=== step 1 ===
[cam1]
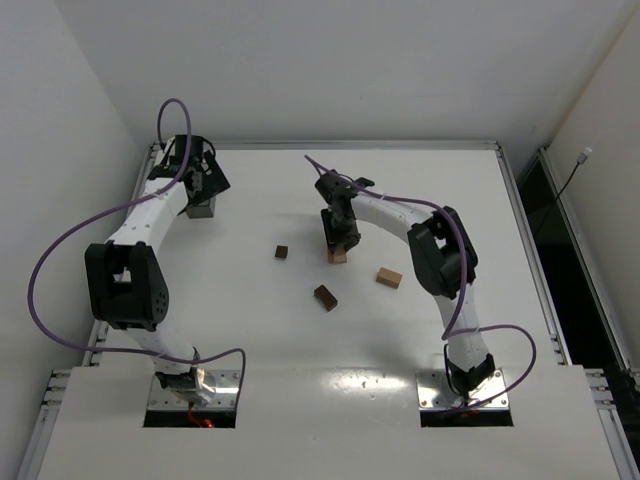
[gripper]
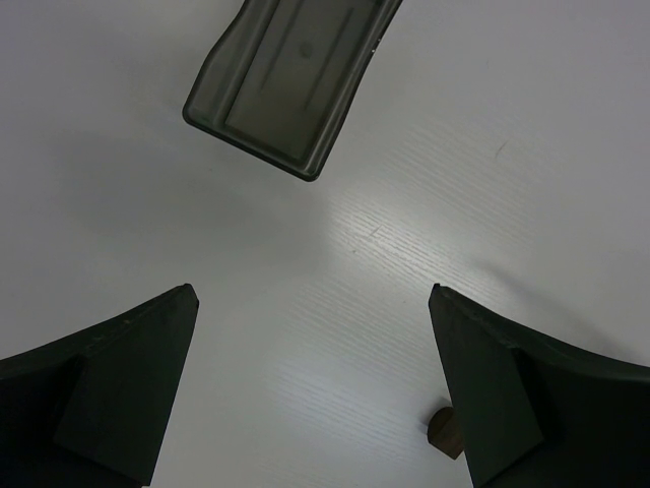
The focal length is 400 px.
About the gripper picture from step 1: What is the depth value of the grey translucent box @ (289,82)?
10.7 inches.
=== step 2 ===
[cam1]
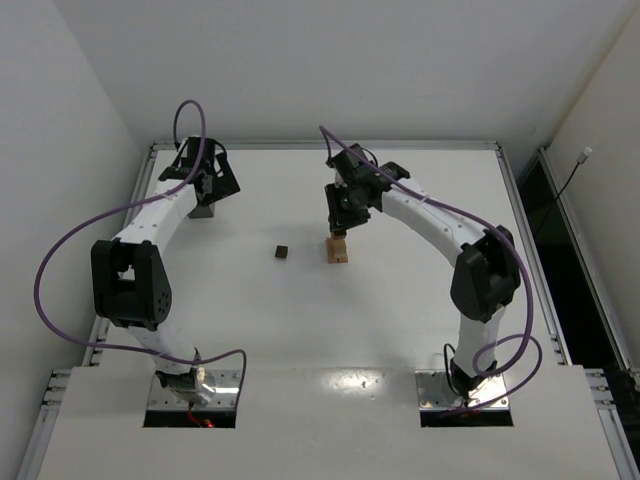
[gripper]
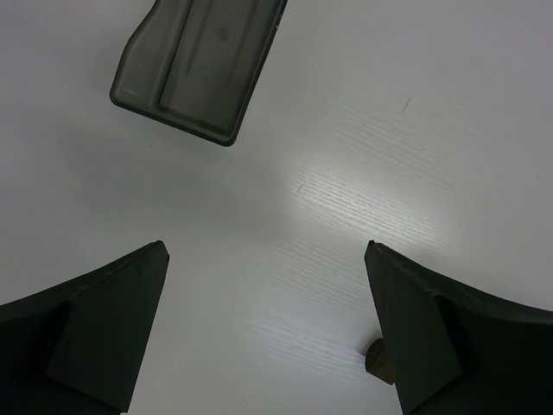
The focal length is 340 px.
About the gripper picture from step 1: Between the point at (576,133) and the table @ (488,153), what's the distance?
I get 2.8 inches.
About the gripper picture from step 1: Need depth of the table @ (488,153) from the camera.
Estimated at 11.6 inches.
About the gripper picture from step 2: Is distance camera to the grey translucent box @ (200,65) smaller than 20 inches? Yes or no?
yes
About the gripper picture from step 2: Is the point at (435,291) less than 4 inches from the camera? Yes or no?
yes
